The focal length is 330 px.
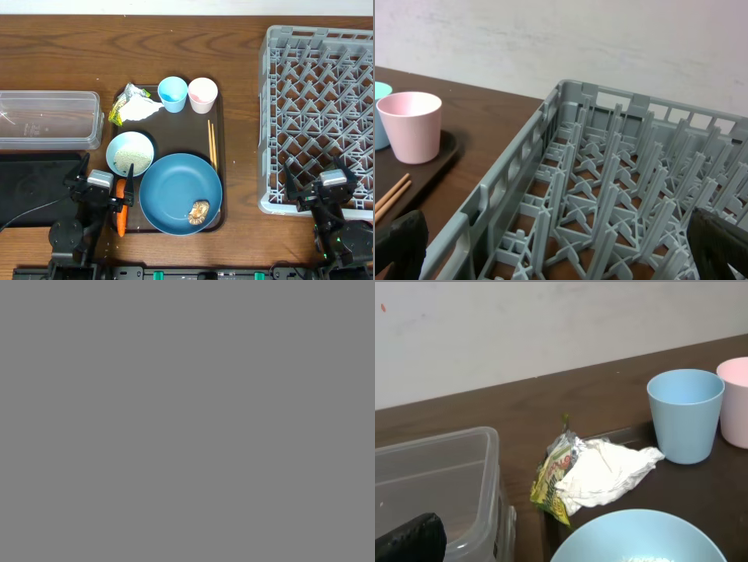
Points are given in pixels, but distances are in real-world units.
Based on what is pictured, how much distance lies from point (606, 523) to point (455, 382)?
455 millimetres

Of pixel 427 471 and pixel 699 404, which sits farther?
pixel 427 471

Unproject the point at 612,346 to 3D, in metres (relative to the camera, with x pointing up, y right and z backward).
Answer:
(0.142, 0.098, -0.606)

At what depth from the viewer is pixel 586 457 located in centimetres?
33.6

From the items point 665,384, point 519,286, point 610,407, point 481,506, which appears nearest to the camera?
point 481,506

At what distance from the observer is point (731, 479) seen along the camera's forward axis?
1.021 feet

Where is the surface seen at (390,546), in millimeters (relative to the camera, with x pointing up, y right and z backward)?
(-28, -37, -78)

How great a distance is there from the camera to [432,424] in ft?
1.749

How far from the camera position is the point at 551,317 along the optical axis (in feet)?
1.869

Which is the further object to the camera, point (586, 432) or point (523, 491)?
point (586, 432)

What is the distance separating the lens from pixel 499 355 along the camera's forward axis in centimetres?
59.6

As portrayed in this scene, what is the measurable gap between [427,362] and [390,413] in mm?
108

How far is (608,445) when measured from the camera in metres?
0.341

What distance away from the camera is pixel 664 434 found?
324mm

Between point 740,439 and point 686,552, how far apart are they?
0.165m

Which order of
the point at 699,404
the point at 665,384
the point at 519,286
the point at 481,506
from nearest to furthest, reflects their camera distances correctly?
1. the point at 481,506
2. the point at 699,404
3. the point at 665,384
4. the point at 519,286

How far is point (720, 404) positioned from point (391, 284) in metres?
0.508

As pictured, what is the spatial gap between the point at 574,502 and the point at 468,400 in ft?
1.112

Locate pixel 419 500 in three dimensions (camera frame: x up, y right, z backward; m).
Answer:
(-0.074, -0.132, -0.326)

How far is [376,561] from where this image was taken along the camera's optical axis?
2.90 inches

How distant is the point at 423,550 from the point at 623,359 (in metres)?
0.570

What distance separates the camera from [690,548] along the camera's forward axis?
0.221m

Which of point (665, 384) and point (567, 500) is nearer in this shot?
point (567, 500)
